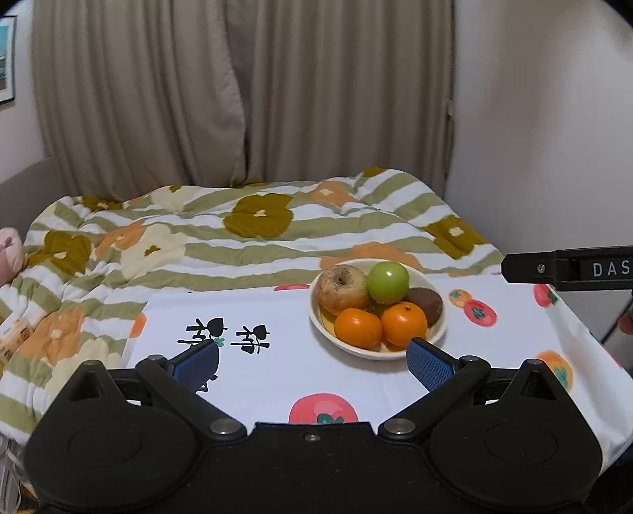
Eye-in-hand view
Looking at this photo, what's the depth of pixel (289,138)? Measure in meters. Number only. 1.291
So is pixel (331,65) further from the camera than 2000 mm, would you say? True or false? False.
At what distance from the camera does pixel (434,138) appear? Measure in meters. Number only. 1.312
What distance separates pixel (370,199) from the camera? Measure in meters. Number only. 1.202
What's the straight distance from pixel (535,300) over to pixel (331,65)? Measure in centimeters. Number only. 124.3
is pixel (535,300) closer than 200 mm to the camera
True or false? False.
